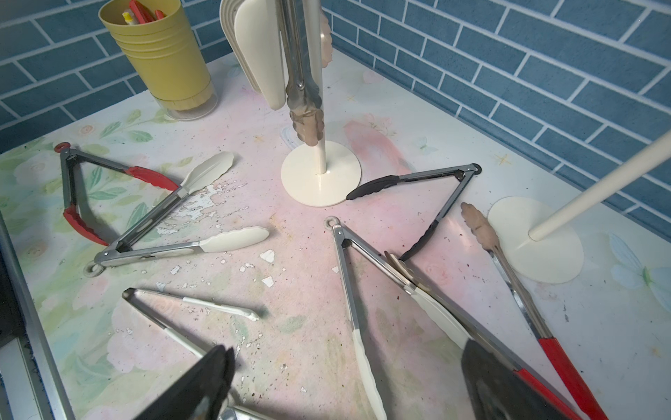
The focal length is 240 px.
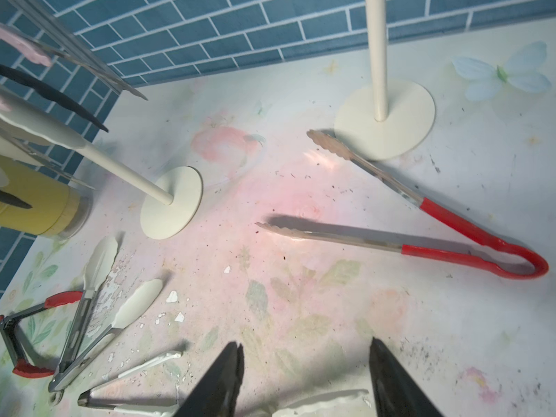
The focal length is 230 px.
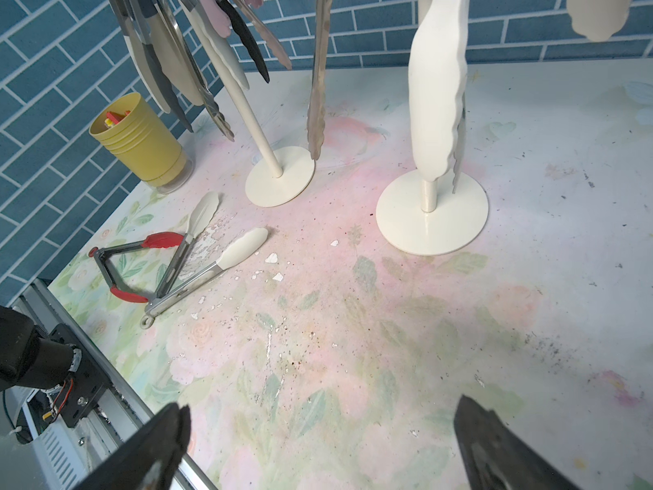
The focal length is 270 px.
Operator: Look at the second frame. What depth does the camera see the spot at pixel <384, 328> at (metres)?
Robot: Roughly 0.244 metres
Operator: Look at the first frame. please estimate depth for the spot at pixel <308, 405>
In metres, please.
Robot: Roughly 0.262 metres
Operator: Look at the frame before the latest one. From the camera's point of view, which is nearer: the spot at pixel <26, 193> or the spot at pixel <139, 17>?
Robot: The spot at pixel <26, 193>
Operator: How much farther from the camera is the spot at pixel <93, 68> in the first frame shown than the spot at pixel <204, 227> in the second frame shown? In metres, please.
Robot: 0.080 metres
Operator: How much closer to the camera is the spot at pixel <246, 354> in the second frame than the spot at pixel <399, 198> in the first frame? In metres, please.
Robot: 0.111 metres
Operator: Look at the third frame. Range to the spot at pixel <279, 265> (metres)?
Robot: Roughly 0.411 metres
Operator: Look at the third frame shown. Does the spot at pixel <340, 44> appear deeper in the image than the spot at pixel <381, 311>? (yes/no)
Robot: Yes
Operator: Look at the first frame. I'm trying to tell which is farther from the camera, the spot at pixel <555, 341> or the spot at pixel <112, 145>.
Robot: The spot at pixel <112, 145>
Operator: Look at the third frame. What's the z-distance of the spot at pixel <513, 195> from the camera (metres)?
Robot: Roughly 0.363 metres
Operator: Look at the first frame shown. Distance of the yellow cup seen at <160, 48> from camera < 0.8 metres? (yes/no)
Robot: Yes
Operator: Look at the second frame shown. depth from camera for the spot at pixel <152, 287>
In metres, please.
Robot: Roughly 0.375 metres
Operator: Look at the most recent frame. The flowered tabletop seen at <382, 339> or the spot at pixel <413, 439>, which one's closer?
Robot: The spot at pixel <413, 439>
